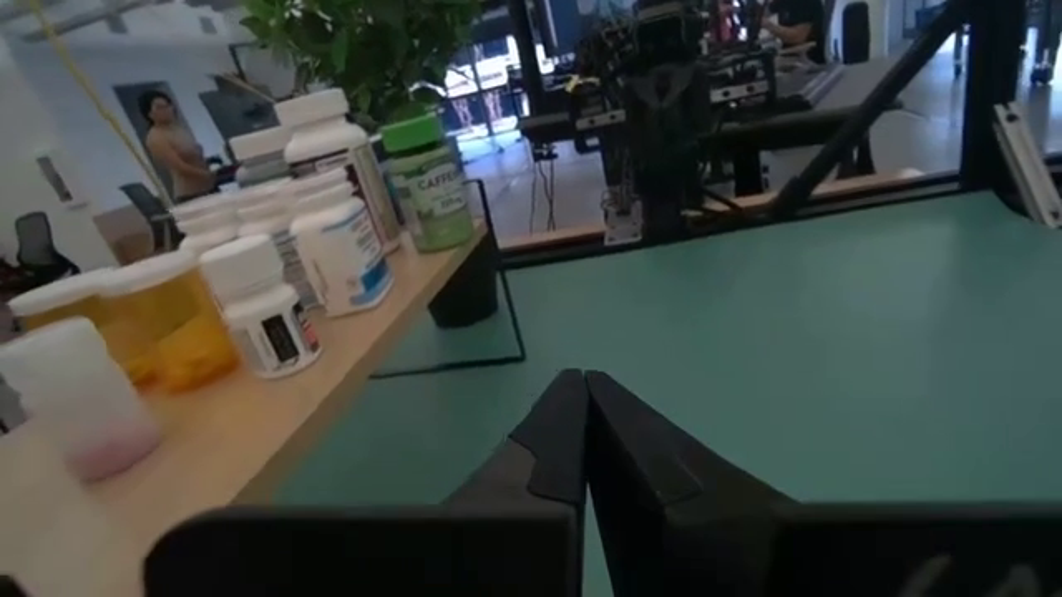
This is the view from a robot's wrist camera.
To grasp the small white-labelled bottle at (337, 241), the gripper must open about 2 inches.
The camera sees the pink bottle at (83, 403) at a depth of 8 inches.
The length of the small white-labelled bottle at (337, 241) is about 3 inches.
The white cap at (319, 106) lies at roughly 15 inches from the camera.
